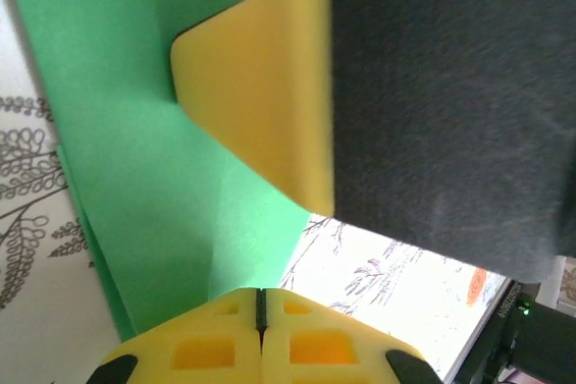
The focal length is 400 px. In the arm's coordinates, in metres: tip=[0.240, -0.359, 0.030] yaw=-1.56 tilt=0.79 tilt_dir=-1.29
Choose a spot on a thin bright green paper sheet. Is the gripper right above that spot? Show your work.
Thin bright green paper sheet: pixel (185, 227)
Going straight down, the gripper lands at: (225, 286)
Gap right in the picture ≈ -0.012 m
Gap up in the picture ≈ 0.021 m
Picture right, in the arm's axes = (cos(yaw), sin(yaw)) = (cos(-1.56), sin(-1.56)) = (0.011, -1.000)
Picture up, in the arm's axes = (-sin(yaw), cos(yaw)) = (1.000, 0.011)
Move = gap right · picture right + gap up · picture up = -0.012 · (0.011, -1.000) + 0.021 · (1.000, 0.011) = (0.021, 0.012) m
Target = tip + move = (0.240, -0.359) + (0.021, 0.012) = (0.261, -0.347) m
Length of the move = √(0.021² + 0.012²) = 0.024 m
Lined up (within 0.02 m)? 0.024 ≥ 0.02, so no
